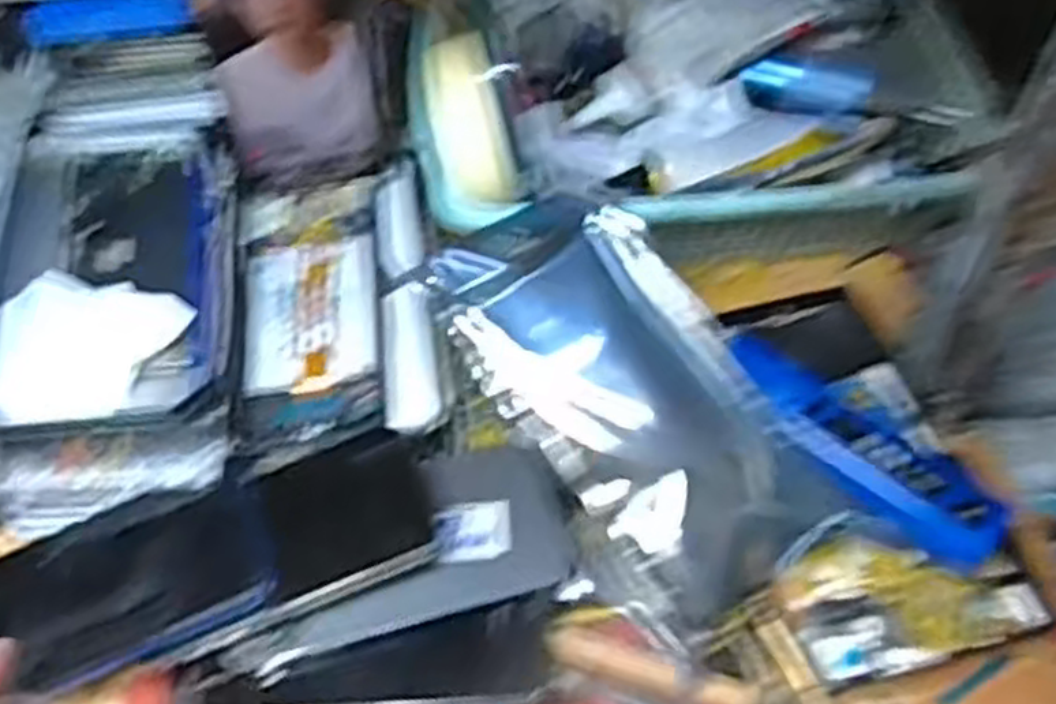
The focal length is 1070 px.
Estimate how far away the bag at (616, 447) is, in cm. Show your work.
Opposite edges: (512, 215), (739, 605)
Physical size ≈ 20.0 cm
Size in pixels = √((739 − 512)² + (605 − 215)²) = 451 px
Depth = focal length × physical size / size in pixels = 1070 × 20.0 / 451 = 47.5 cm
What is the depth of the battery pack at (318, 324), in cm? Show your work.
Opposite edges: (310, 241), (310, 394)
Physical size ≈ 7.5 cm
Size in pixels = 394 − 241 = 153 px
Depth = focal length × physical size / size in pixels = 1070 × 7.5 / 153 = 52.5 cm
